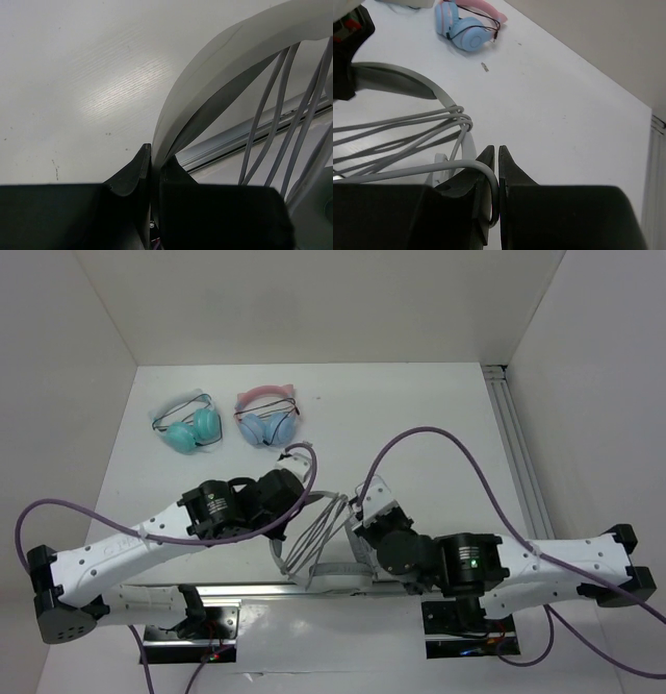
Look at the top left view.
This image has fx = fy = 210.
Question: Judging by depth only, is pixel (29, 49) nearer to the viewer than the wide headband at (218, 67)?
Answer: No

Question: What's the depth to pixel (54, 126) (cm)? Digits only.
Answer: 34.7

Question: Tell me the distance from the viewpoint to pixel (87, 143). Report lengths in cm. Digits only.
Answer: 35.1

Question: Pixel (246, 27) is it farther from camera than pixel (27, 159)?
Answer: No

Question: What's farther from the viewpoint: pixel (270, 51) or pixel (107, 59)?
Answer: pixel (107, 59)

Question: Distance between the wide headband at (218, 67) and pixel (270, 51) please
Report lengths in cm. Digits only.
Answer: 2.0

